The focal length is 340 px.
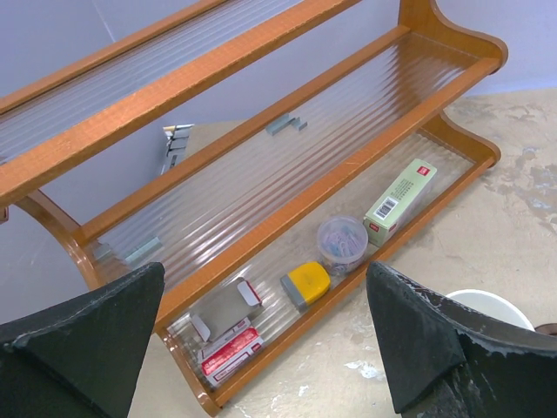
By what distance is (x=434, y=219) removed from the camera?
0.457 metres

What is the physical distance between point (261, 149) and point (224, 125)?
1.062ft

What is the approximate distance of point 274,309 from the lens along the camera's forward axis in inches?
16.37

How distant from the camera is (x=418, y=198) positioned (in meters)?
0.428

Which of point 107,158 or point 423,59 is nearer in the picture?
point 423,59

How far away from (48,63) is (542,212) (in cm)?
64.5

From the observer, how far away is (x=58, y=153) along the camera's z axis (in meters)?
0.189

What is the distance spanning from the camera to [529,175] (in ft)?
1.554

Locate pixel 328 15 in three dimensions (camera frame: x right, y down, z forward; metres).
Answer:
(0.034, -0.146, 0.250)

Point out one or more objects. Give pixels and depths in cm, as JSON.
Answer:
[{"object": "wooden rack", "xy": [287, 104], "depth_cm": 39.4}]

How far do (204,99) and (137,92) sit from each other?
1.494ft

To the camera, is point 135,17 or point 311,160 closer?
point 311,160

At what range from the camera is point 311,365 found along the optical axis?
14.77 inches

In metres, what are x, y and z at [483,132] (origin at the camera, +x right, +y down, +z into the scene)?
(0.319, -0.126, 0.533)

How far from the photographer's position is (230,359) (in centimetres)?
35.4

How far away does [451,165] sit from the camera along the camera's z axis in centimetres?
50.5

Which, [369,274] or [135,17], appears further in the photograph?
[135,17]

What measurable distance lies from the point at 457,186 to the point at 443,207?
3.7cm
